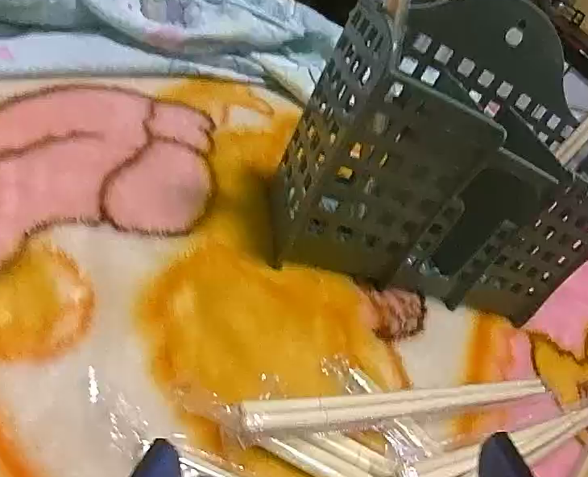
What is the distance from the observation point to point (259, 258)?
0.762ft

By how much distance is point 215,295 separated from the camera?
0.670 feet

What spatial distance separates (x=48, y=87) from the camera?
268mm

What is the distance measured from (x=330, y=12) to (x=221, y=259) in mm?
1234

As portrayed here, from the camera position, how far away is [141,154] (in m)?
0.25

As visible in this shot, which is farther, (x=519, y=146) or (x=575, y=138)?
(x=575, y=138)

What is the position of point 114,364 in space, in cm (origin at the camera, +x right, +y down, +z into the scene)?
(-6.3, 4.2, 16.1)

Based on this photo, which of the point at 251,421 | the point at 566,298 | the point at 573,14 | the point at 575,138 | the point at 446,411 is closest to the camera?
the point at 251,421

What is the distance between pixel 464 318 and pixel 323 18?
1.140ft

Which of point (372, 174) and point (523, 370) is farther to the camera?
point (523, 370)

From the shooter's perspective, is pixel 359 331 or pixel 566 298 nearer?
pixel 359 331

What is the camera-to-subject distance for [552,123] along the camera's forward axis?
0.27 metres

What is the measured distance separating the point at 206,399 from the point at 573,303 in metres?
0.30

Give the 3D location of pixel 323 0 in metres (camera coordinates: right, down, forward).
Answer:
(0.072, -0.677, 1.288)

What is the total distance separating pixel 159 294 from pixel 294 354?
0.195 feet

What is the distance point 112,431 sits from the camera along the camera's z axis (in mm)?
143

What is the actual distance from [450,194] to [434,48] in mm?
84

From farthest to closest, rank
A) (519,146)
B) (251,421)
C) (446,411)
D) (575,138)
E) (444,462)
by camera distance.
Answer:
(575,138) → (519,146) → (446,411) → (444,462) → (251,421)

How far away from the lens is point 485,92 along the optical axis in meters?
0.26

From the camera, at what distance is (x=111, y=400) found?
15.1 centimetres

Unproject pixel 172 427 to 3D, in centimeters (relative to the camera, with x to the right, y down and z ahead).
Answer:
(-4.1, 6.1, 15.3)

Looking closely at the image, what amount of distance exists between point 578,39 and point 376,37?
72.46 inches

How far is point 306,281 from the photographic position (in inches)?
9.20
